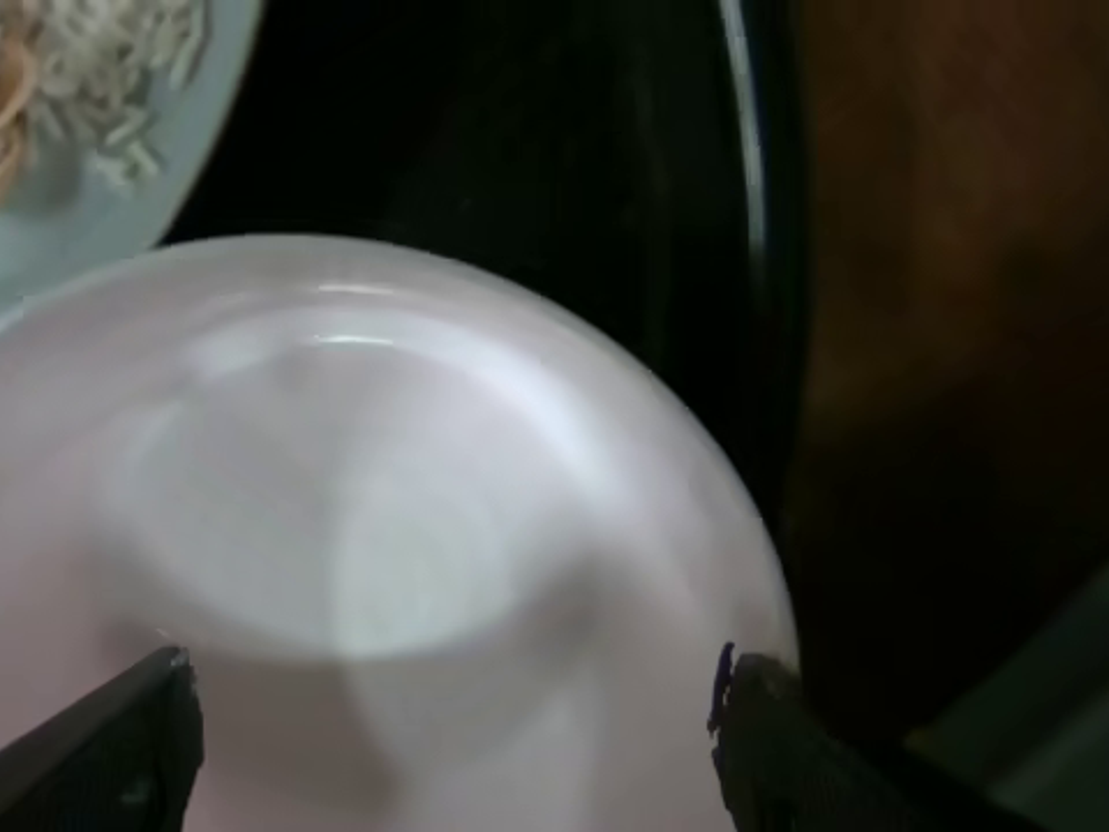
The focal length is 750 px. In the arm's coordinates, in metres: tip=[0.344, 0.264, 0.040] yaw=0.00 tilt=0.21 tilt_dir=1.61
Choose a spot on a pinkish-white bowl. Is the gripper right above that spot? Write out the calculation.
Pinkish-white bowl: pixel (308, 532)
Spot straight below the gripper: (462, 564)
Offset right in the picture ≈ -0.027 m
Offset up in the picture ≈ 0.006 m
Picture right, in the arm's axes = (cos(yaw), sin(yaw)) = (cos(0.00), sin(0.00)) = (1.000, 0.000)
Picture up, in the arm's axes = (-sin(yaw), cos(yaw)) = (0.000, 1.000)
Move = offset right * picture right + offset up * picture up = -0.027 * (1.000, 0.000) + 0.006 * (0.000, 1.000) = (-0.027, 0.006) m
Goal = tip + move = (0.344, 0.264) + (-0.027, 0.006) = (0.317, 0.270) m
Distance to move = sqrt((-0.027)^2 + 0.006^2) = 0.028 m
Lined up (within 0.02 m)? 0.028 >= 0.02, so no
